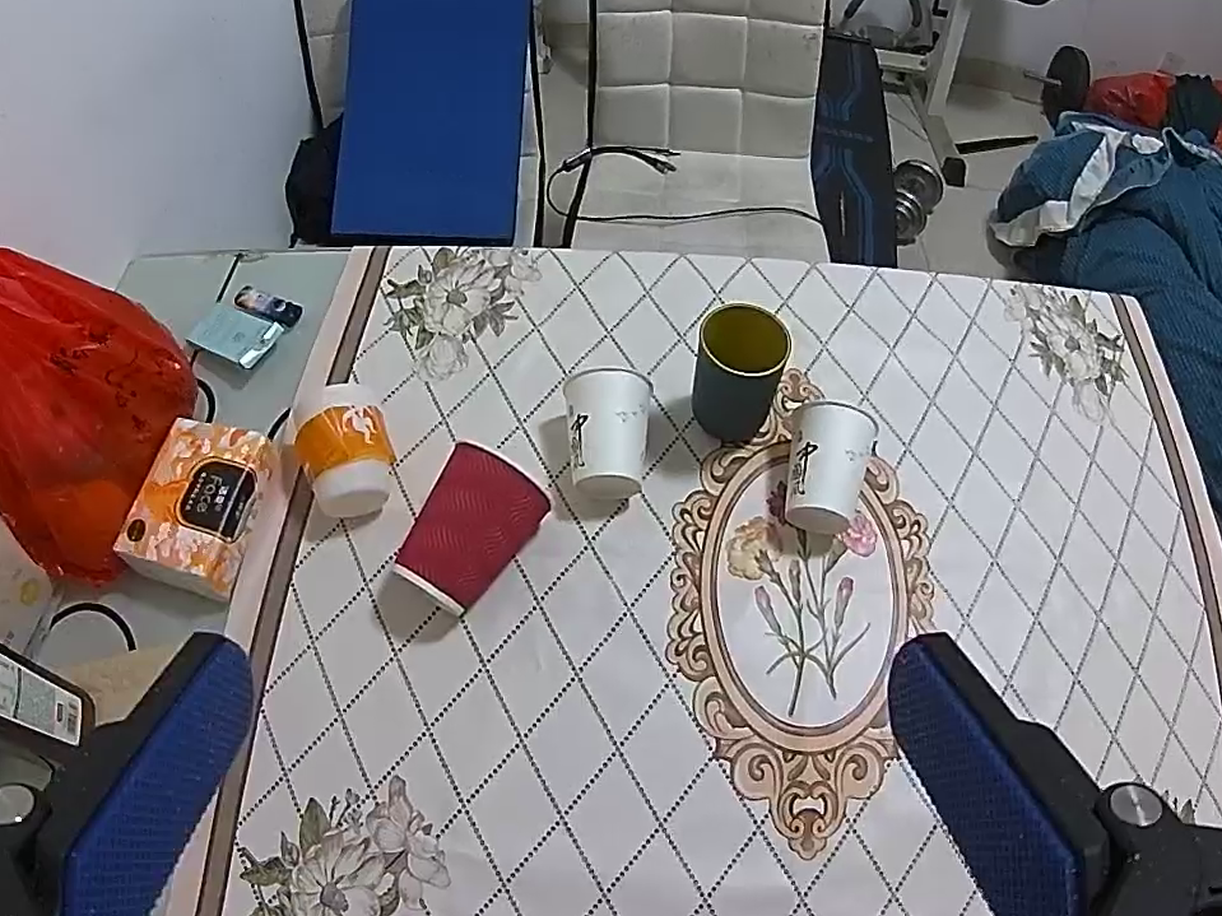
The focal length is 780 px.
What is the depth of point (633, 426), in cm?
58.1
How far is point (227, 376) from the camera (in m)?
0.69
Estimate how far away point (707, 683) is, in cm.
51.5
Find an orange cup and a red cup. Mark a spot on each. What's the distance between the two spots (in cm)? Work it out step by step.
Orange cup: at (343, 452), depth ≈ 56.3 cm
Red cup: at (470, 521), depth ≈ 52.8 cm
Difference across the image ≈ 10.9 cm
Depth difference = 56.3 − 52.8 = 3.5 cm
Total distance = √(difference across the image² + depth difference²) = √(10.9² + 3.5²) = 11.4 cm
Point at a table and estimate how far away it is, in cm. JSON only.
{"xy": [816, 880], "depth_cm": 42.6}
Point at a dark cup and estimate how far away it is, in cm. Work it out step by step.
Position in the image: (743, 370)
Opposite edges: (731, 443), (749, 304)
Size in the image = √((749 − 731)² + (443 − 304)²) = 140 px
Real size ≈ 11.1 cm
Distance from the camera = focal length × real size / size in the image = 780 × 11.1 / 140 = 61.8 cm
